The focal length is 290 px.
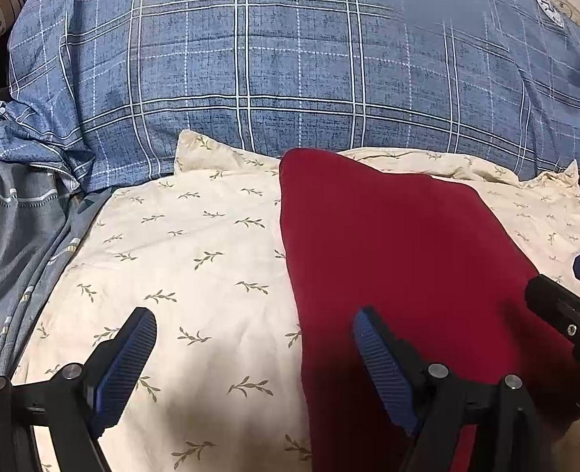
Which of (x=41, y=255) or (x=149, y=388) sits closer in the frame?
(x=149, y=388)

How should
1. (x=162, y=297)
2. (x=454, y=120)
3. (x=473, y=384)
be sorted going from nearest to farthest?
(x=473, y=384), (x=162, y=297), (x=454, y=120)

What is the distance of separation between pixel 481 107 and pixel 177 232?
0.457m

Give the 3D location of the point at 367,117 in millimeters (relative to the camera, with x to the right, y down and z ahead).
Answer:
(105, -154, 358)

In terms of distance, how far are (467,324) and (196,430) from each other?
0.159 metres

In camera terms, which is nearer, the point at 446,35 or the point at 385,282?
the point at 385,282

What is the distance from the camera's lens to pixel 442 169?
0.376 metres

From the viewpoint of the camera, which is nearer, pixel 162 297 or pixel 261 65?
pixel 162 297

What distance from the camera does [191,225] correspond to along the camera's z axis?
270mm

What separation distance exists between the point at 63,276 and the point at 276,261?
207 mm

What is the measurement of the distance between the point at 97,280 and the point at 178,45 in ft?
1.042

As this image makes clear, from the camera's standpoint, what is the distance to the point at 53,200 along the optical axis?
0.957 feet

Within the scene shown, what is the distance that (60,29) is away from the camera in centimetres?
25.9

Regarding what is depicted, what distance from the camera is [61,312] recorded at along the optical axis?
17.9 centimetres

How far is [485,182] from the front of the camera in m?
0.381

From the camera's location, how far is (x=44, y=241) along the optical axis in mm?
258

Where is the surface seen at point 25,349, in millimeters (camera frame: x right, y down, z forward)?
(-211, 96, 153)

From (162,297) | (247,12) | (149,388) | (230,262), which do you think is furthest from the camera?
(247,12)

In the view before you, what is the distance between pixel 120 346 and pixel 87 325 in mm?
136

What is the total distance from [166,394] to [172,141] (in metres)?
0.318

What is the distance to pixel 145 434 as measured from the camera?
121mm

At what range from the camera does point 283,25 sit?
31.6 centimetres

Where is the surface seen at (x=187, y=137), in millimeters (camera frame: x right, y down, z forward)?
(-125, -122, 333)
